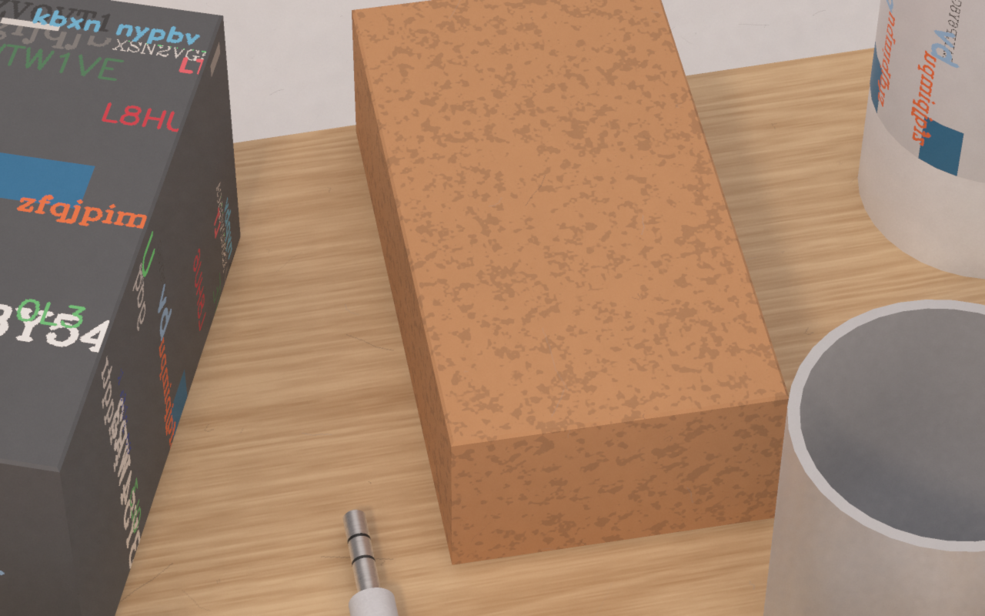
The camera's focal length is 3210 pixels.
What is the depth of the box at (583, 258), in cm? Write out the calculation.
True size ≈ 10.2 cm
Edges: (393, 301), (733, 226)
Size in the image = sqrt((733 - 393)^2 + (301 - 226)^2) = 348 px
Distance from the camera = focal length * true size / size in the image = 3210 * 10.2 / 348 = 94.1 cm
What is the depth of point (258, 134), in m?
2.00
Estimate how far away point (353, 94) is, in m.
2.03
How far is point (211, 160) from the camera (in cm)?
89.7
